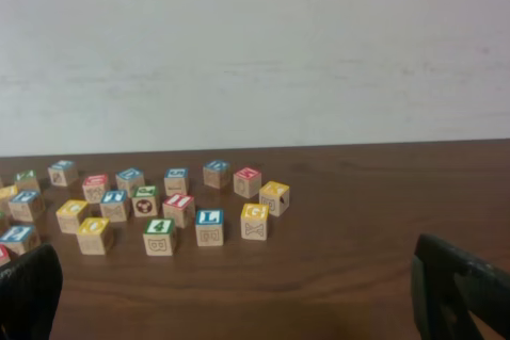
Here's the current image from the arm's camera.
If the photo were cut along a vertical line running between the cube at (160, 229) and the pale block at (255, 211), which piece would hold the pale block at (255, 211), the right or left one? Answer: right
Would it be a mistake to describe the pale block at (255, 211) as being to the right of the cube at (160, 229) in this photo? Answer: no
